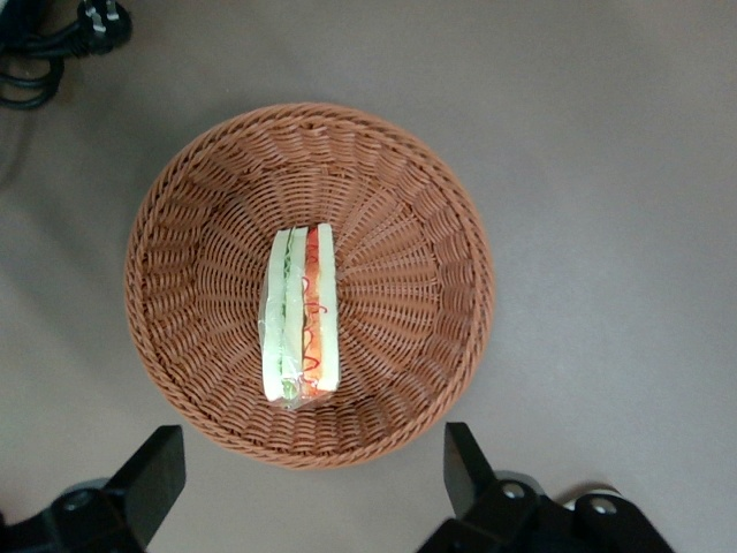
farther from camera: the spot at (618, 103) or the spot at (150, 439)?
the spot at (618, 103)

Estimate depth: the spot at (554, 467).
420 millimetres

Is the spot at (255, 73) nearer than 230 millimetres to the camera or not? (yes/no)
no

